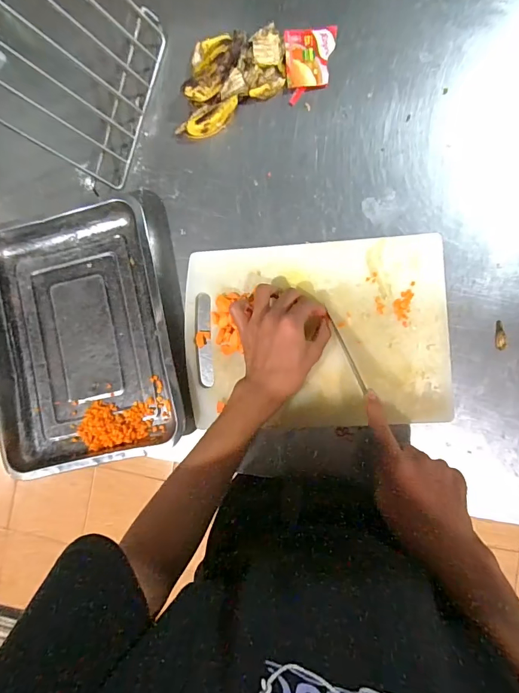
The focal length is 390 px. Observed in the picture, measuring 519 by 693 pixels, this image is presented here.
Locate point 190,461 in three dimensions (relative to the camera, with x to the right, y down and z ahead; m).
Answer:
(-0.075, 0.125, 0.421)

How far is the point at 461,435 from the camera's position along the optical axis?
491 millimetres

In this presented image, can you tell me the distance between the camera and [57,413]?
0.546 m

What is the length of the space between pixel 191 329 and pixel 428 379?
1.036 feet

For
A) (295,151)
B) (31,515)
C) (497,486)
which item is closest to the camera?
(497,486)

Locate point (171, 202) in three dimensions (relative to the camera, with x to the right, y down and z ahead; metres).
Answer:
(-0.123, -0.202, 0.545)

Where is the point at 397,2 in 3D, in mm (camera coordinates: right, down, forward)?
(183, -454, 512)

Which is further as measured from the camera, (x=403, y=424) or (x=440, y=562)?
(x=403, y=424)

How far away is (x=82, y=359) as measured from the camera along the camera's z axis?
21.42 inches

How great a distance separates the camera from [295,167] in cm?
52.5

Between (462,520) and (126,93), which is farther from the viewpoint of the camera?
(126,93)

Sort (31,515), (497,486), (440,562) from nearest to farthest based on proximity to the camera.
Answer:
1. (440,562)
2. (497,486)
3. (31,515)

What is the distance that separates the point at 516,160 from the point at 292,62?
1.063ft

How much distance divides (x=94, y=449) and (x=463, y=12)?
755 mm

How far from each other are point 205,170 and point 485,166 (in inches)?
14.58

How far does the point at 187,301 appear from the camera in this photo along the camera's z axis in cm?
53.2

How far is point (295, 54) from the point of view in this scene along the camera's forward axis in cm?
52.4

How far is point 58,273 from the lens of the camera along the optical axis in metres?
0.552

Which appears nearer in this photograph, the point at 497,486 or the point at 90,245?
the point at 497,486

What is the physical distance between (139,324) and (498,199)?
1.657 feet

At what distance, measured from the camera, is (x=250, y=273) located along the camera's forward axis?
52.4cm

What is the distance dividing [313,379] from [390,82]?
405 millimetres

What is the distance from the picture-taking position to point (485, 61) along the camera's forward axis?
1.649 feet
